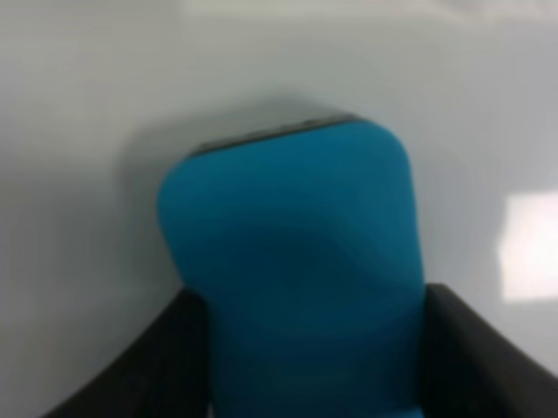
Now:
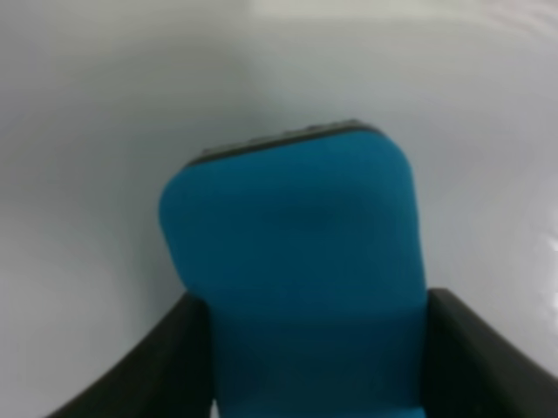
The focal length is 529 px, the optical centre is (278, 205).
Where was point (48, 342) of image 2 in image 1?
out of view
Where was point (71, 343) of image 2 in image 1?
out of view
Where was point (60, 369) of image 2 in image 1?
out of view
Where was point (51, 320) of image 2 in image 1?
out of view
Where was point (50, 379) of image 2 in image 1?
out of view
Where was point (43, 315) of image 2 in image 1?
out of view
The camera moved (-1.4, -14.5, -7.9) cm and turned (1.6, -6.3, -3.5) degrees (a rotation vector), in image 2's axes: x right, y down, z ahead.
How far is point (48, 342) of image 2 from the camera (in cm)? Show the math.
Same point in image 1: out of view, so can't triangulate
Depth ≈ 15.8 cm
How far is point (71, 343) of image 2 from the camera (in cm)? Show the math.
Same point in image 1: out of view, so can't triangulate
Depth ≈ 15.7 cm
